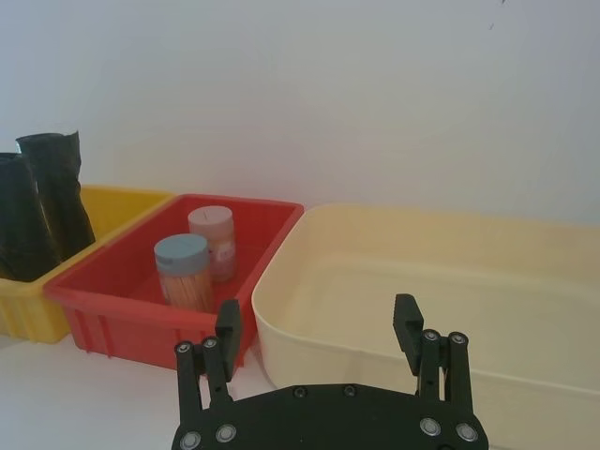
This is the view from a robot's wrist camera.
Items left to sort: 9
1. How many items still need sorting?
There are 9 items left to sort.
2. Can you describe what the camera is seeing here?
Three open plastic containers in yellow, red and cream stand side by side on a white surface in front of a plain pale wall. The yellow one holds dark rolls, the red one holds two lidded containers, and no contents are visible in the cream one. Black gripper fingers reach in from the bottom of the view.
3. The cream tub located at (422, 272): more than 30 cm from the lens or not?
Yes.
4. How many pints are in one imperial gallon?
Eight pints
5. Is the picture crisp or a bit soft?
The picture is a bit soft and hazy, though the main objects are still easy to make out.
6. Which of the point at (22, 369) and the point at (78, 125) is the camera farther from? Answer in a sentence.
Depth comparison of the point at (22, 369) and the point at (78, 125): the farther is the point at (78, 125).
